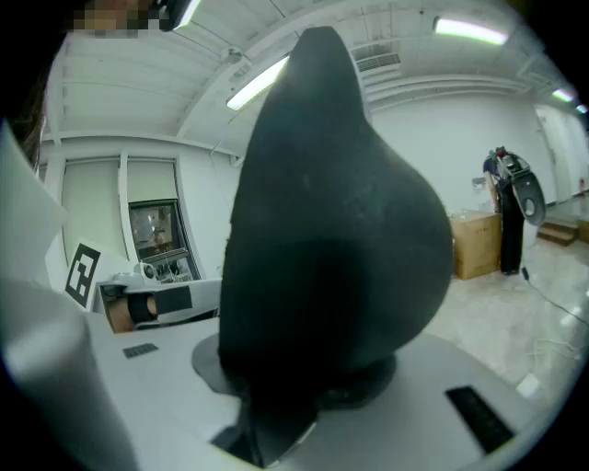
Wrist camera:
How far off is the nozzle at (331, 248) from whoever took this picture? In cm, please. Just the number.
5.9
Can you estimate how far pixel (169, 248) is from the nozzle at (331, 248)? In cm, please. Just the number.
245.9
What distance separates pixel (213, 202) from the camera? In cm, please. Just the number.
205.1
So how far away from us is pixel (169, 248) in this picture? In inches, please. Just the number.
64.2
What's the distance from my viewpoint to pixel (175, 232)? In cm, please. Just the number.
174.2
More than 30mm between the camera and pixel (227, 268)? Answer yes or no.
Yes
